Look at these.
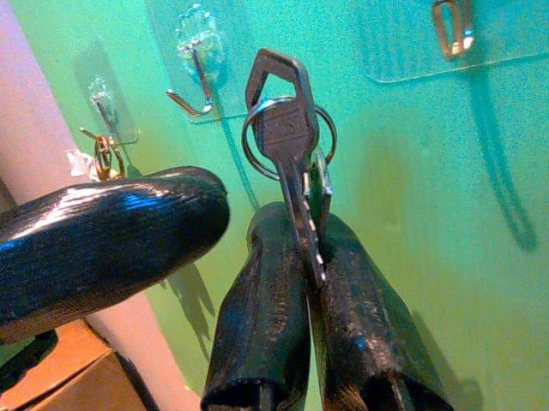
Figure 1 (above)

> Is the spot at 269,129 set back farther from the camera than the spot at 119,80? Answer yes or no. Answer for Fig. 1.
no
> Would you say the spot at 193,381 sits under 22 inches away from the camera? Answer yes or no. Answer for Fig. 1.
yes
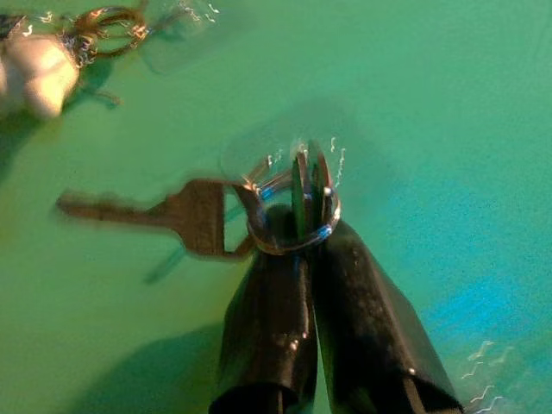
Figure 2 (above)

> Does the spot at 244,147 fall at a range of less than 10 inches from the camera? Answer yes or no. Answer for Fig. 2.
yes
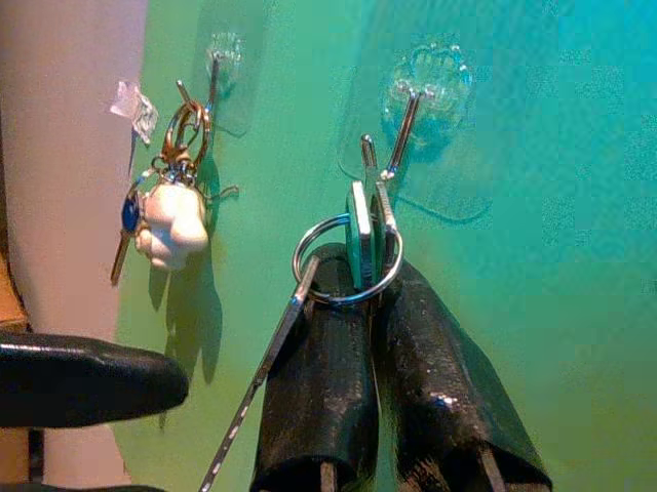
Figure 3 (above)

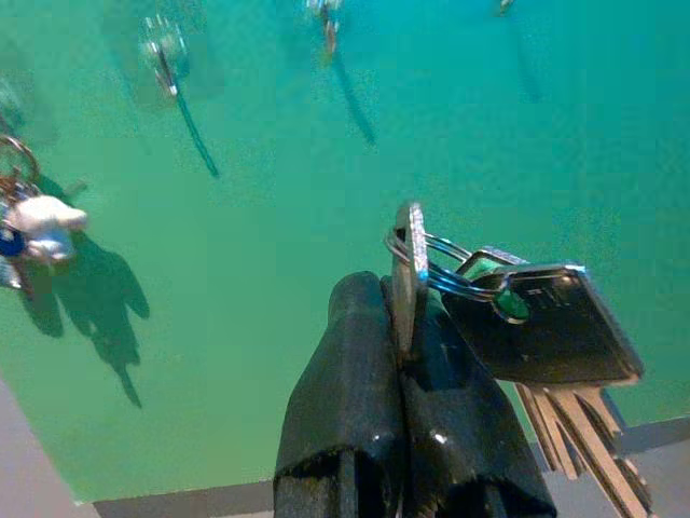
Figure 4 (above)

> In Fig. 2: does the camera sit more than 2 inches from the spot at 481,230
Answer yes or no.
yes
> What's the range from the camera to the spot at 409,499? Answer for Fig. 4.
2.4 inches
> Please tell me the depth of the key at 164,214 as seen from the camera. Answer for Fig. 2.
3.9 inches
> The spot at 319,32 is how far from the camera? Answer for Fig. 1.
4.1 inches
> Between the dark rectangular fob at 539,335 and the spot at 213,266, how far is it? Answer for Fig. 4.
9.2 inches
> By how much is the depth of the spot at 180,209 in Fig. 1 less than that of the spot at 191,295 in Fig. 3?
5.2 inches
